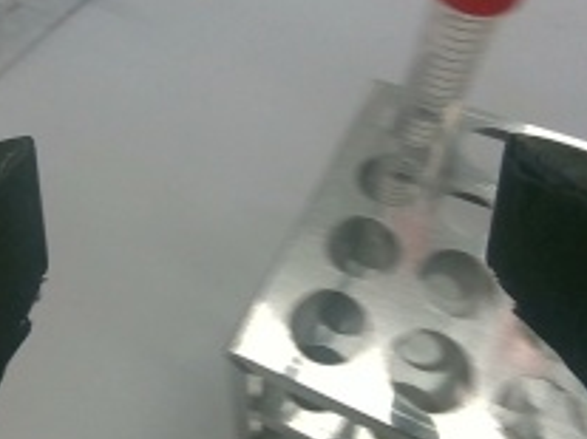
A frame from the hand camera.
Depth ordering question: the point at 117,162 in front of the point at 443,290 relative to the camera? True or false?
False.
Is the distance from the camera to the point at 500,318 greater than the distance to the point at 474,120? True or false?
False.
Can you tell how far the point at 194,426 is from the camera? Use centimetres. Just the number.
20.0
